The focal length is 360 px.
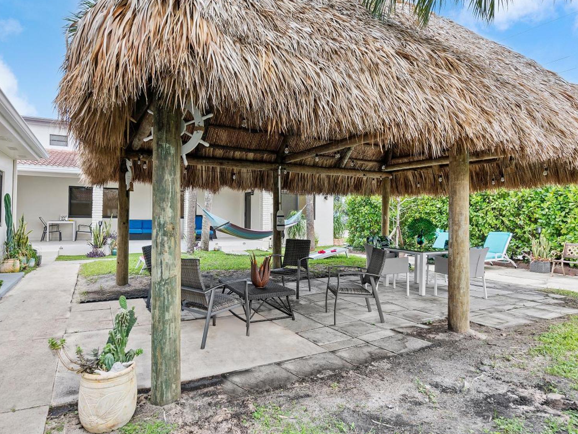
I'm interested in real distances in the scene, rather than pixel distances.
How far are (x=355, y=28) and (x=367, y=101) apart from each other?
0.78m

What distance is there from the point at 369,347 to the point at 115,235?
924 centimetres

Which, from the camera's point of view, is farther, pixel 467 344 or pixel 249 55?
pixel 467 344

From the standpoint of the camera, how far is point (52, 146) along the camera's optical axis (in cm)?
1316

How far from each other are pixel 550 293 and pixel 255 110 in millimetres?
5669

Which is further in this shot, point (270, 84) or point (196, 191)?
point (196, 191)

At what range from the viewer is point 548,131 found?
12.7 ft

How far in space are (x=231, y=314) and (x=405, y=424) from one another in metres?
2.50

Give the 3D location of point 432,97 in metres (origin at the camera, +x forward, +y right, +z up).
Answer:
(3.16, 1.23, 1.04)

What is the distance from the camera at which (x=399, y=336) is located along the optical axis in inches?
138

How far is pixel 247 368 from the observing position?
2.70 m

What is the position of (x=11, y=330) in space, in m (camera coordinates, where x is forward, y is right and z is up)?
(3.38, -2.65, -1.08)

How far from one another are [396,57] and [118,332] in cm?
297

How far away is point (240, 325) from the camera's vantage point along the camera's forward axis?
3729 mm

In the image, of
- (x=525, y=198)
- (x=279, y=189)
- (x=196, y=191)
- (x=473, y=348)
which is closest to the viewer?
(x=473, y=348)

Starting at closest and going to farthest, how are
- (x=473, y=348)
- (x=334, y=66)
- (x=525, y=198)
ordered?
(x=334, y=66) < (x=473, y=348) < (x=525, y=198)

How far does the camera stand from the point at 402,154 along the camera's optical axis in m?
6.51

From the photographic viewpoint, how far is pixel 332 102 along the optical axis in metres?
2.65

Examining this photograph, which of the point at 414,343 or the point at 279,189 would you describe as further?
the point at 279,189

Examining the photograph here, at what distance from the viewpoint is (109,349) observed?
2.01 m

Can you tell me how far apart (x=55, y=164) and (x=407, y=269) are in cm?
1006

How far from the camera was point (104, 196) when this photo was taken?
12531 mm

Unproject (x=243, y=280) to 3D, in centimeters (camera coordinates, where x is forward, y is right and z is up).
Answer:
(341, -43, -60)
